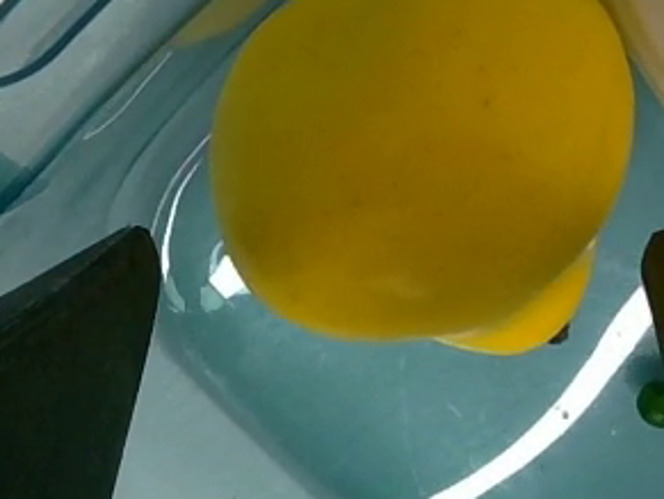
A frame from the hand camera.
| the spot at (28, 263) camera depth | 0.210 m |
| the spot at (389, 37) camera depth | 0.134 m |
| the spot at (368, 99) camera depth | 0.135 m |
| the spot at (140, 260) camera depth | 0.145 m |
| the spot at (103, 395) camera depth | 0.131 m |
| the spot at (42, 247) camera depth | 0.208 m |
